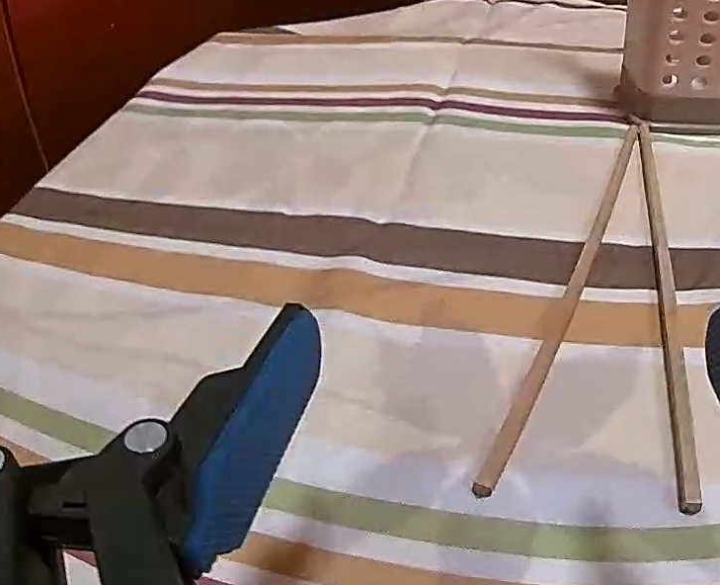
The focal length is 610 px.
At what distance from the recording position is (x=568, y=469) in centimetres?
18.8

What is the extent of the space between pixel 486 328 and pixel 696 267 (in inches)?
3.98

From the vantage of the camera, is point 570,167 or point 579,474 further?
point 570,167

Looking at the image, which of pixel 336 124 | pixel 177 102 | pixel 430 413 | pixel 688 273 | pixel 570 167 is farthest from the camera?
pixel 177 102

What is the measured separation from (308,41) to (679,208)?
347 mm

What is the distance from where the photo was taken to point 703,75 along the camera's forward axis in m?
0.297

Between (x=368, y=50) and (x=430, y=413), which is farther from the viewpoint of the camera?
(x=368, y=50)

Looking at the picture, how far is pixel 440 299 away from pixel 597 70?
252 millimetres

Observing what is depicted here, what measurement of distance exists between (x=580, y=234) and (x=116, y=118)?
33.8 cm

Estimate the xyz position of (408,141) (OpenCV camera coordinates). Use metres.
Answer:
(0.027, -0.087, 0.346)

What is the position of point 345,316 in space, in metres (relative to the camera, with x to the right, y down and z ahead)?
(-0.006, 0.010, 0.253)

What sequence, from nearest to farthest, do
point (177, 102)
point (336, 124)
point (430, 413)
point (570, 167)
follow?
1. point (430, 413)
2. point (570, 167)
3. point (336, 124)
4. point (177, 102)

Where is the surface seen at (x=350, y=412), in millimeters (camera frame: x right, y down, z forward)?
(-5, 43, 219)

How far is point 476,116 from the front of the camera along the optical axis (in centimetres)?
36.0

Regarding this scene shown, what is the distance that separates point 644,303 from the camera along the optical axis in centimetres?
23.3

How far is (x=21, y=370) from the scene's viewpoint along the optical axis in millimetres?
246

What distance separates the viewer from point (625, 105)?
1.128 feet

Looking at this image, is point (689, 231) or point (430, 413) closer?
point (430, 413)

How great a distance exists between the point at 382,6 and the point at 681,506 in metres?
0.890

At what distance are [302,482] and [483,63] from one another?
0.336 metres

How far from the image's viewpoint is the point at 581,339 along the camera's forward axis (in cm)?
22.7

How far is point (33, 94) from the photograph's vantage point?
1.991ft

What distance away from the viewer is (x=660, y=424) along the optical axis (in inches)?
7.57
